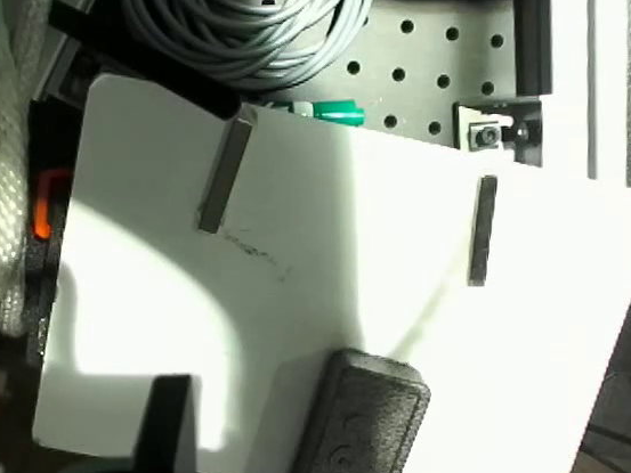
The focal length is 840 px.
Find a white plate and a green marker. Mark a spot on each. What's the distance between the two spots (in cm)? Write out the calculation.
White plate: at (573, 282), depth ≈ 45.0 cm
Green marker: at (337, 111), depth ≈ 44.9 cm
Gap across the image ≈ 15.7 cm
Depth gap = 45.0 − 44.9 = 0.1 cm
Total distance = √(gap across the image² + depth gap²) = √(15.7² + 0.1²) = 15.7 cm
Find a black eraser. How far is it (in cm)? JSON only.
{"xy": [360, 453], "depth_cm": 44.0}
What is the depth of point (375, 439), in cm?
43.8
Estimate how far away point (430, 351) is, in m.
0.455
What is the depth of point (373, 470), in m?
0.442
